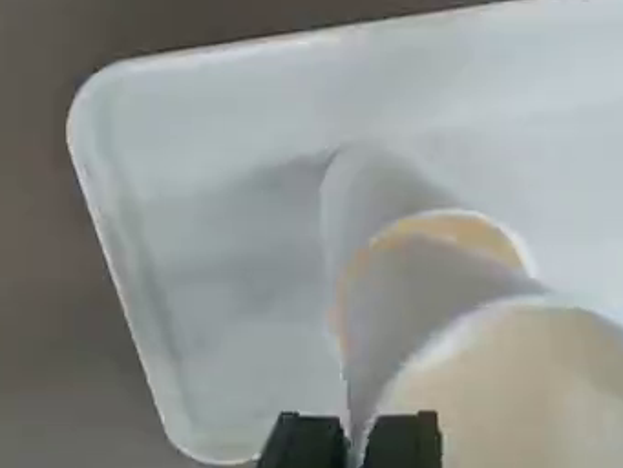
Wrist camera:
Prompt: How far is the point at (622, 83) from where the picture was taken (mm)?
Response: 325 millimeters.

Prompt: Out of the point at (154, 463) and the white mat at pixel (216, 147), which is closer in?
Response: The white mat at pixel (216, 147).

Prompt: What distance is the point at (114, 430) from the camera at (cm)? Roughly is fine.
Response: 38 centimeters.

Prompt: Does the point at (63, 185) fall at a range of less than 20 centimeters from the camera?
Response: No.

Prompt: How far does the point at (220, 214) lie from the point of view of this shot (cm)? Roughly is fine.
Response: 33 centimeters.

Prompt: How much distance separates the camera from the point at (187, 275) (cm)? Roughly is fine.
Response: 34 centimeters.

